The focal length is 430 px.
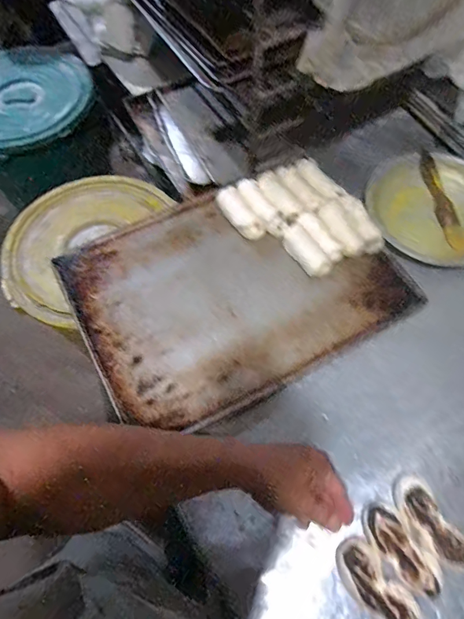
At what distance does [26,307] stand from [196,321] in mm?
606

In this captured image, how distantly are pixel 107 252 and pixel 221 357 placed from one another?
0.234m

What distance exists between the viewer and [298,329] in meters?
0.594

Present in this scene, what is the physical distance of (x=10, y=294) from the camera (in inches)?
39.69

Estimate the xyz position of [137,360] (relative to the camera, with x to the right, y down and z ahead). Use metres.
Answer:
(-0.125, 0.068, 0.567)

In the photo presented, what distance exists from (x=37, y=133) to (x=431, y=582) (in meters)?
1.428

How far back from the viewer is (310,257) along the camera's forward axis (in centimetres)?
62.5

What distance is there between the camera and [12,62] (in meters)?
1.461

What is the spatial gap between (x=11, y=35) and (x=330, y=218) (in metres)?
1.522

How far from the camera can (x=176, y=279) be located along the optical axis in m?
0.626

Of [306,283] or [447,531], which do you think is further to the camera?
[306,283]

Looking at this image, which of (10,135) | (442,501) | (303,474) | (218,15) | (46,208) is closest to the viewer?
(303,474)

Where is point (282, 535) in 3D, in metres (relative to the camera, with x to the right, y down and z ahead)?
(0.058, 0.261, 0.489)

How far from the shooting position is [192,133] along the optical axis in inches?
33.65

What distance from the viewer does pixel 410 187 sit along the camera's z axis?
69.5cm

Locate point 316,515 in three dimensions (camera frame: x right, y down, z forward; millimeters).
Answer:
(87, 213, 440)

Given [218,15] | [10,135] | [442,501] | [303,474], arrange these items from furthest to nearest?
1. [10,135]
2. [218,15]
3. [442,501]
4. [303,474]

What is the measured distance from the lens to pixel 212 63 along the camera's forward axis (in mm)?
614

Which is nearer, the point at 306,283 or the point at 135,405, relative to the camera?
the point at 135,405

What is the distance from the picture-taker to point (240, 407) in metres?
0.546

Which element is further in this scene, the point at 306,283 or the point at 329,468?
the point at 306,283

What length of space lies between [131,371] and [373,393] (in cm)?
32.3

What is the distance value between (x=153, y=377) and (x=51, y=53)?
1482 mm
